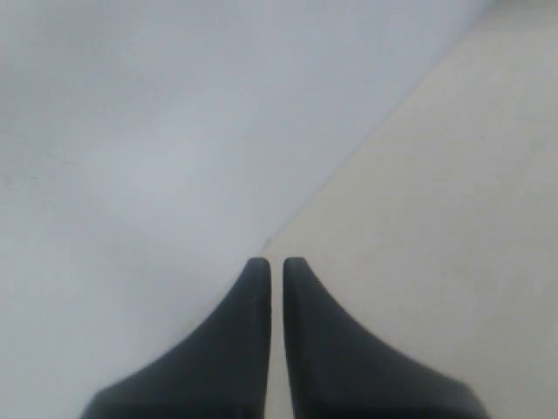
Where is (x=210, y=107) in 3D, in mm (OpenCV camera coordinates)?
(-70, -86, 453)

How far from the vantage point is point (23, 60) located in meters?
0.311

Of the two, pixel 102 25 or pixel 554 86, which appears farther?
pixel 554 86

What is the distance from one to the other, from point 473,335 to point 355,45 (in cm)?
39.1

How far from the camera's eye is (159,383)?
0.189 feet

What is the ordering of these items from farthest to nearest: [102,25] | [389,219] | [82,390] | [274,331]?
[389,219] > [82,390] > [102,25] > [274,331]

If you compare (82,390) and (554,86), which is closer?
(82,390)

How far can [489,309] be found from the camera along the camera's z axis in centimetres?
44.9

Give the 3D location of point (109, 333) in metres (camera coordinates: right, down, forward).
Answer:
(-0.176, 0.150, 0.453)

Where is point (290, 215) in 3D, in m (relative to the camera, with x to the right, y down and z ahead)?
(0.019, 0.036, 0.606)

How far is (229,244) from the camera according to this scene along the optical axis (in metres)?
0.538

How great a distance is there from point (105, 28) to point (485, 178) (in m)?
0.491

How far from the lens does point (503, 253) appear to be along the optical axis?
48.9 cm

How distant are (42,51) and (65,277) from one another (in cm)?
20.4

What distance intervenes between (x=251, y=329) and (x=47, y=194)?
351 millimetres

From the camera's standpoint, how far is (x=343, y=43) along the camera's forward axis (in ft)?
1.892

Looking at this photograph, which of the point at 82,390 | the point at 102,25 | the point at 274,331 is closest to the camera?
the point at 274,331

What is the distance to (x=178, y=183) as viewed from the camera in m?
0.455

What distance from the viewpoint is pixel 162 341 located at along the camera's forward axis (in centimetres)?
51.2

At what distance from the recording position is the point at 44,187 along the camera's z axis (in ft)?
1.202

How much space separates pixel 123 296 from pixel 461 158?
0.486m

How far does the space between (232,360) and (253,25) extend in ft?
1.419
